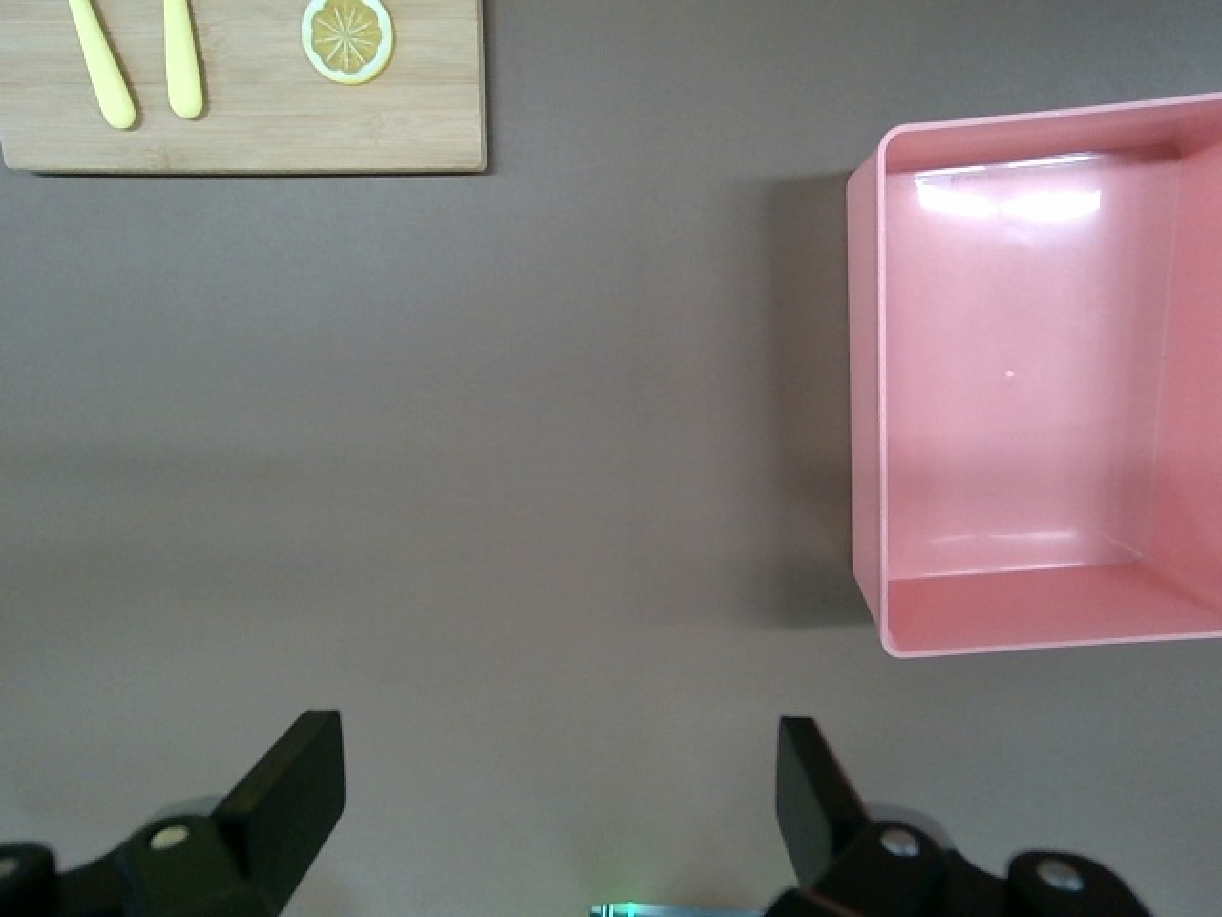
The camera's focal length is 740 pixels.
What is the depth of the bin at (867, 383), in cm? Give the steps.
Actual size ≈ 31.6 cm
Edges: (1033, 116), (1040, 649)
Size in the image = √((1040 − 1033)² + (649 − 116)²) = 533 px
Distance from the camera = focal length × actual size ÷ size in the image = 740 × 31.6 ÷ 533 = 43.9 cm
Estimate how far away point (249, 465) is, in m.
0.555
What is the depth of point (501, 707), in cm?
59.1
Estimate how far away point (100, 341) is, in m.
0.538
